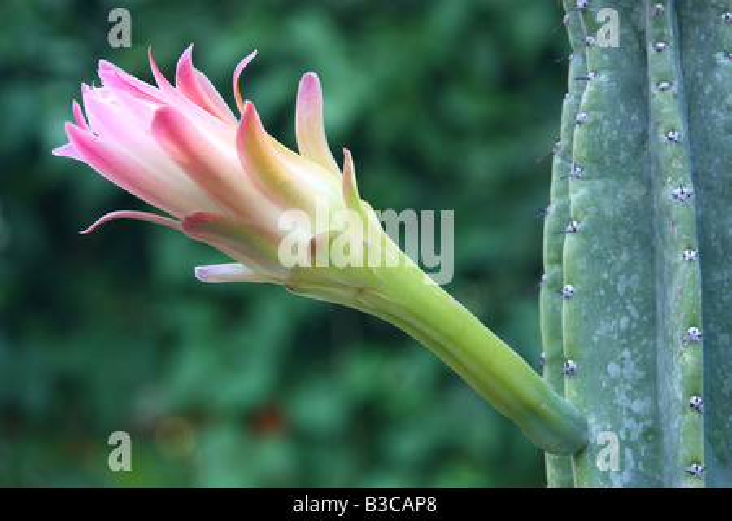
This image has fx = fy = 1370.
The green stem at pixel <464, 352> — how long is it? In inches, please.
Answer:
2.8
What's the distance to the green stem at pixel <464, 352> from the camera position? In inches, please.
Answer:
13.7
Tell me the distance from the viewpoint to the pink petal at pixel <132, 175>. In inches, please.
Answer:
13.1
